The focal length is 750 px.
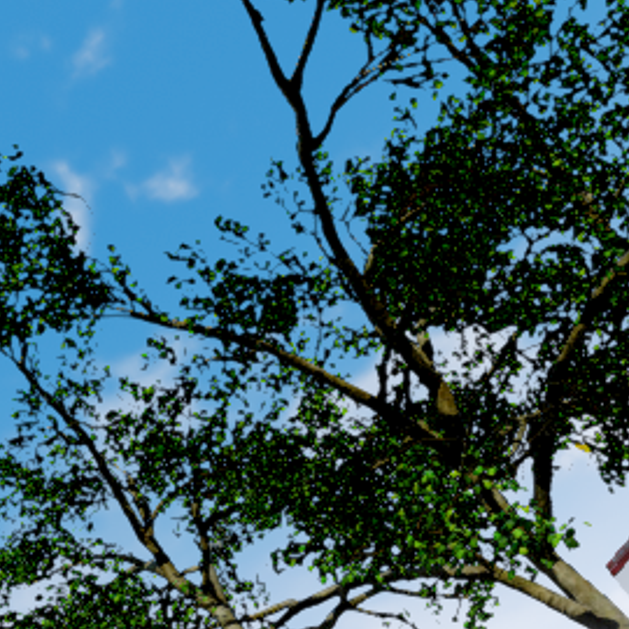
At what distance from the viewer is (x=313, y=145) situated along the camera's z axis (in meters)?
17.1

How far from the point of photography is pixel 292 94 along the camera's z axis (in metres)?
16.5

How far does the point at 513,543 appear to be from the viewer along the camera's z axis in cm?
1180

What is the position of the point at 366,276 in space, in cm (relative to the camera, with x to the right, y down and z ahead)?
(110, -75, 1909)

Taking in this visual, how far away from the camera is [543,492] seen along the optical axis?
16.9 meters

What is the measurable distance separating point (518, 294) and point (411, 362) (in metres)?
3.81

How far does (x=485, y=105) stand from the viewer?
19491 mm

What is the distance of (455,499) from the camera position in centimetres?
1426

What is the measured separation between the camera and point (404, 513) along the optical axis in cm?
1443

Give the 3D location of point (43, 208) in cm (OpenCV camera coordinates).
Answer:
(-589, -219, 1582)

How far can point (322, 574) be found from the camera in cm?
1296

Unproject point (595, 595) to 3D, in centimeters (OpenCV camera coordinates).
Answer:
(571, 597, 1596)

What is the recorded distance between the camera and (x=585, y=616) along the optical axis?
1570cm
